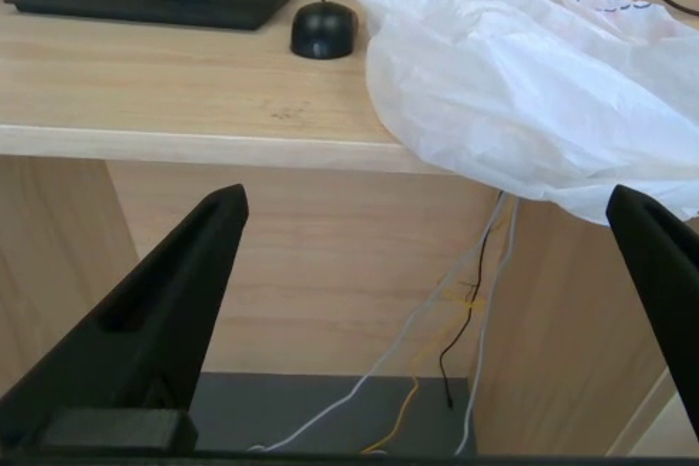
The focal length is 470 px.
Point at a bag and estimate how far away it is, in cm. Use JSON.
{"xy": [547, 87], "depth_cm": 20.4}
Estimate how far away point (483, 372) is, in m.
0.993
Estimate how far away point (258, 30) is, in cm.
39.9
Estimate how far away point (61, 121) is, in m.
0.260
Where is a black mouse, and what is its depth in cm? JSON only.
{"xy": [326, 23], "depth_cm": 35.7}
